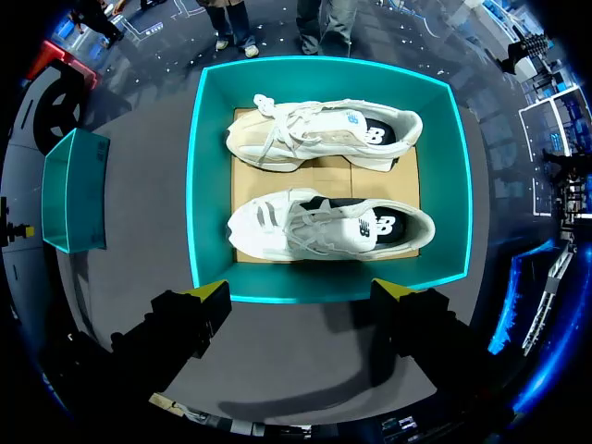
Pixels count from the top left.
distance camera to the spot at (x=250, y=252) (mm): 265
measured distance the spot at (x=250, y=252) to the spot at (x=378, y=177) (mm): 252
the spot at (x=356, y=70) depth (mm): 209
depth reading for the spot at (x=456, y=165) (mm): 220
depth at the spot at (x=410, y=188) (mm): 333
the spot at (x=297, y=347) depth value (mm): 341
distance from the spot at (x=456, y=165) to the spot at (x=356, y=70) (mm): 201
depth to the spot at (x=378, y=177) (mm): 331
